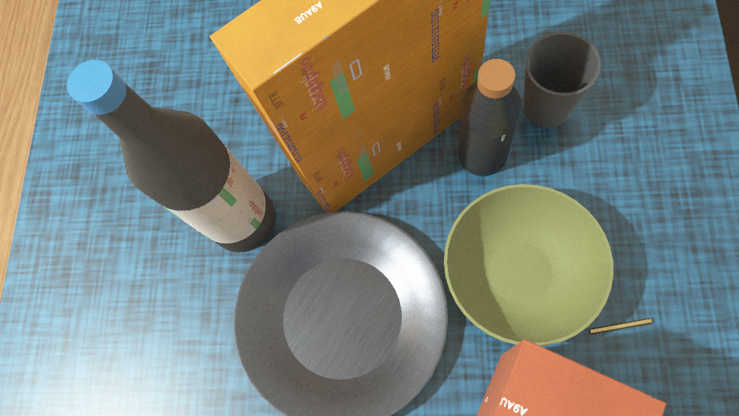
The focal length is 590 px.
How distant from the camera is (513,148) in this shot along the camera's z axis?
0.642 meters

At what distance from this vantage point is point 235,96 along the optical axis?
70.2 centimetres

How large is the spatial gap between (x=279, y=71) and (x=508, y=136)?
257 mm

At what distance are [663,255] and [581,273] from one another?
91 millimetres

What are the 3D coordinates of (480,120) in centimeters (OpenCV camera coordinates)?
(9.8, -7.8, 52.2)

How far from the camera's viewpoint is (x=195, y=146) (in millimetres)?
455

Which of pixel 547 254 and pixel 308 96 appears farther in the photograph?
pixel 547 254

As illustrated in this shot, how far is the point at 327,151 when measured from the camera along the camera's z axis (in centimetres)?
51.4

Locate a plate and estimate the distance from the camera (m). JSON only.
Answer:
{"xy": [341, 318], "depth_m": 0.603}

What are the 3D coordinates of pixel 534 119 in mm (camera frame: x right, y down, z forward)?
(178, -96, 635)

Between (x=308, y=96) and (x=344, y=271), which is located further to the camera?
(x=344, y=271)

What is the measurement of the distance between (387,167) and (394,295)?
138mm

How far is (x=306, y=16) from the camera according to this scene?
391 millimetres

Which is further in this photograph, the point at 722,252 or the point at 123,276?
the point at 123,276

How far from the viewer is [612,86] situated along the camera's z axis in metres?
0.651

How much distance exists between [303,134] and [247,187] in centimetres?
11.6

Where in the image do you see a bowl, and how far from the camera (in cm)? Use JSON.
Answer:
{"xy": [529, 265], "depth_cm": 59.7}

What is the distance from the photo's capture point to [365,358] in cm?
58.8

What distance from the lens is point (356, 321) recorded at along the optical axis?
60.0 centimetres

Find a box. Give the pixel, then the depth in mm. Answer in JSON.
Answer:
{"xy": [355, 81], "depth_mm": 451}
